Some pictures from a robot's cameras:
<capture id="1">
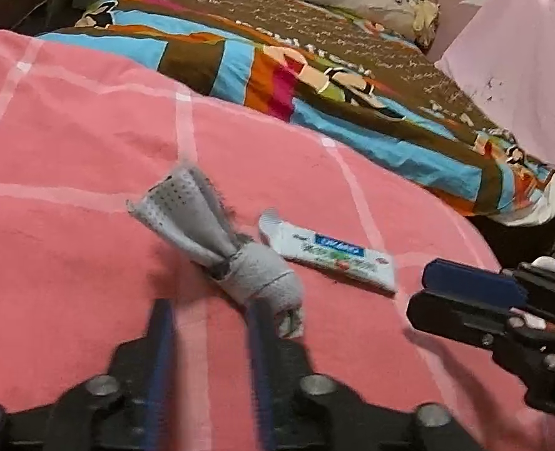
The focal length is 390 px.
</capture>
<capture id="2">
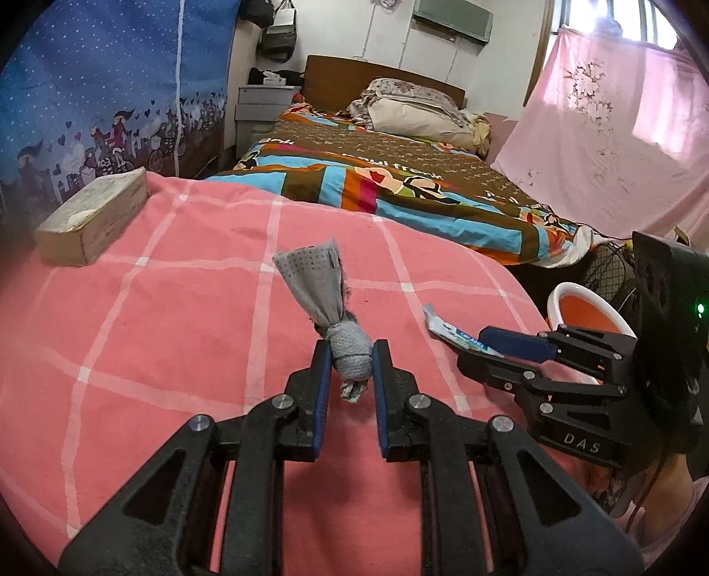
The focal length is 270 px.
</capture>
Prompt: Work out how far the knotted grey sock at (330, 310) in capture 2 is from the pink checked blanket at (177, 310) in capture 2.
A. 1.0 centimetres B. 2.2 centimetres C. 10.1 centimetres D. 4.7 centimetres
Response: C

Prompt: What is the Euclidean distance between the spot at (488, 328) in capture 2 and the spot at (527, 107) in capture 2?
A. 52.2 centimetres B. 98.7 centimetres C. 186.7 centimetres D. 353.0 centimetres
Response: C

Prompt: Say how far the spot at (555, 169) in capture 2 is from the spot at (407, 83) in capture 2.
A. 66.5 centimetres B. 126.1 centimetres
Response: B

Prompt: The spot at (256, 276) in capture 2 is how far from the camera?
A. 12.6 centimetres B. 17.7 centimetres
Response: B

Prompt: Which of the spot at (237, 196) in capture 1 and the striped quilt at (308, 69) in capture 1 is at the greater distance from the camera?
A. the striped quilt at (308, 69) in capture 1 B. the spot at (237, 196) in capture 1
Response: A

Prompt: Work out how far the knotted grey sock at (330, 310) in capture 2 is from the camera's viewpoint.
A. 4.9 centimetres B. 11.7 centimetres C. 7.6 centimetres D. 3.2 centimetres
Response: B

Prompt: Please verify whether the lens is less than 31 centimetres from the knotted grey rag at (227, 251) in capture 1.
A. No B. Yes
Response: B

